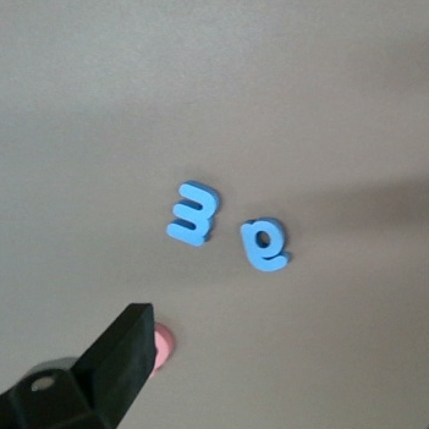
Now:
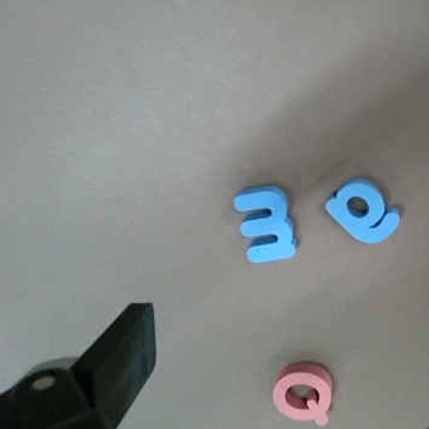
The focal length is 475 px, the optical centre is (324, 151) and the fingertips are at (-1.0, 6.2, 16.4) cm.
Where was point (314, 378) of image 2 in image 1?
[161, 339]
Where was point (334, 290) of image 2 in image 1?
[212, 285]
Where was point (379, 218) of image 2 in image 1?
[273, 255]
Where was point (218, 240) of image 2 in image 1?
[153, 205]
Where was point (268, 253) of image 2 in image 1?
[182, 234]
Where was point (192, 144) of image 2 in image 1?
[175, 129]
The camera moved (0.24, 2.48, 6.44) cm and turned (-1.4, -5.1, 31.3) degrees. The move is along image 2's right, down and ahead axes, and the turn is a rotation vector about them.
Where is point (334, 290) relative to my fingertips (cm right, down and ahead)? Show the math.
Same point in image 1: (212, 285)
Lens distortion: small
Without the rotation = (212, 285) rotated by (1.4, 5.1, -31.3) degrees = (335, 299)
Shift in y = 299 - 290 = 9 px, too small to triangulate
Depth by eye ≈ 24.5 cm
Right of the camera = (x - centre x) * depth / focal length = (334 - 324) * 24.5 / 475 = 0.5 cm
Down from the camera = (y - centre y) * depth / focal length = (290 - 151) * 24.5 / 475 = 7.2 cm
From the fingertips = (right, down, depth) - fingertips = (0.5, 7.2, 24.5) - (-1.0, 6.2, 16.4) = (1.5, 1.0, 8.1) cm
Is that point where the fingertips would close? no
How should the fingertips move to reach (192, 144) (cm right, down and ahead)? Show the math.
Same point in image 1: (175, 129)
Lens distortion: small
Without the rotation = (175, 129) rotated by (1.4, 5.1, -31.3) degrees = (225, 186)
Shift in y = 186 - 144 = 42 px
Pixels from centre = 186 - 151 = 35 px
Depth = (focal length * move down - pixels from centre * move ahead) / shift = (475 * 2.48 - 35 * 6.44) / 42 = (1178 - 225.4) / 42 = 952.6 / 42 = 22.7 cm
Right of the camera = (x - centre x) * depth / focal length = (192 - 324) * 22.7 / 475 = -6.3 cm
Down from the camera = (y - centre y) * depth / focal length = (144 - 151) * 22.7 / 475 = -0.3 cm
From the fingertips = (right, down, depth) - fingertips = (-6.3, -0.3, 22.7) - (-1.0, 6.2, 16.4) = (-5.3, -6.5, 6.3) cm
Is that point where the fingertips would close? no
